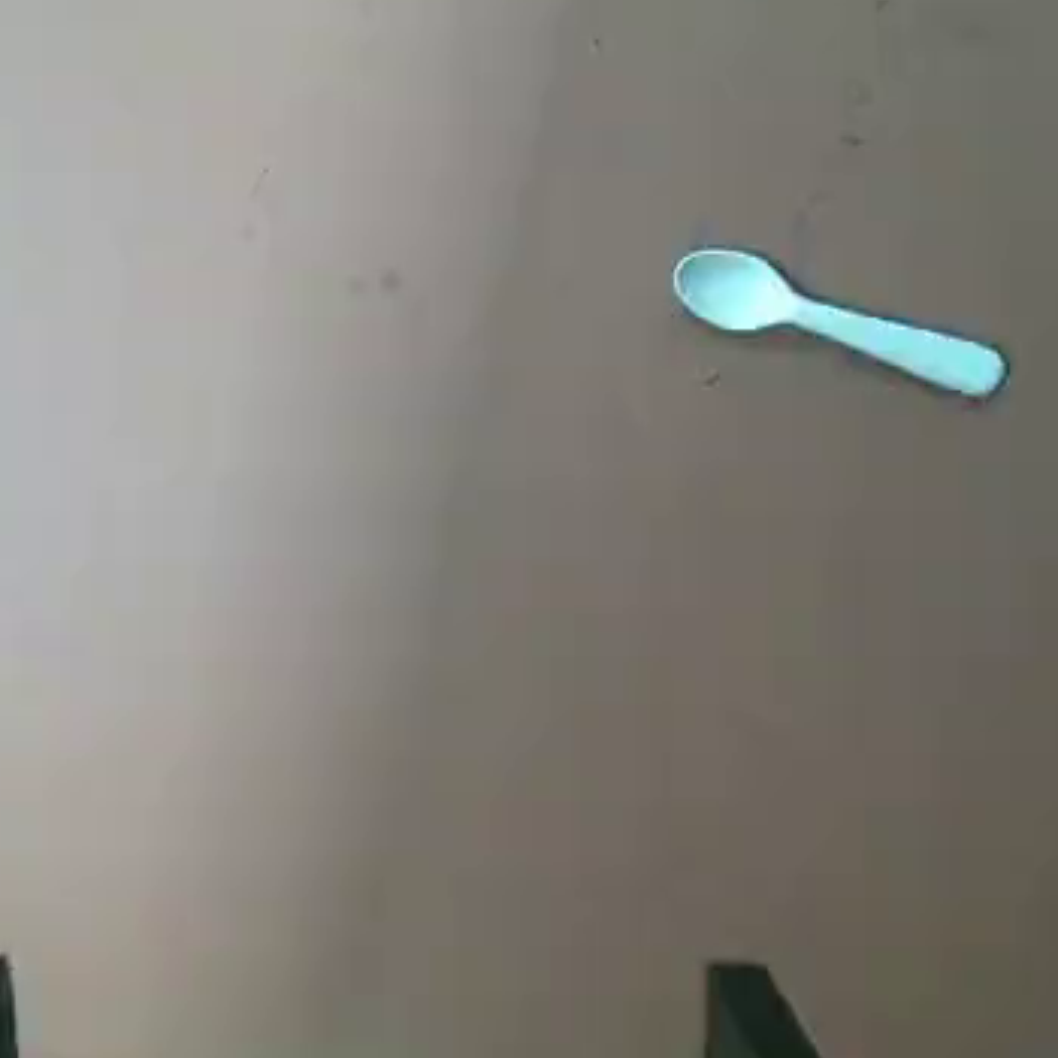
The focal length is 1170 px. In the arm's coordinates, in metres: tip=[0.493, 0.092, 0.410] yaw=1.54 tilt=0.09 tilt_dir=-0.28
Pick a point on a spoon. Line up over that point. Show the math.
Spoon: at (838, 327)
Going straight down, the gripper lands at: (438, 504)
Gap right in the image ~ 0.181 m
Gap up in the image ~ 0.081 m
Image right, in the arm's axes = (cos(yaw), sin(yaw)) = (cos(1.54), sin(1.54)) = (0.031, 1.000)
Image up, in the arm's axes = (-sin(yaw), cos(yaw)) = (-1.000, 0.031)
Move = gap right * image right + gap up * image up = 0.181 * (0.031, 1.000) + 0.081 * (-1.000, 0.031) = (-0.075, 0.184) m
Goal = tip + move = (0.493, 0.092) + (-0.075, 0.184) = (0.418, 0.276) m
Length of the move = sqrt((-0.075)**2 + 0.184**2) = 0.199 m
Lined up before moving (within 0.02 m)? 0.199 >= 0.02, so no
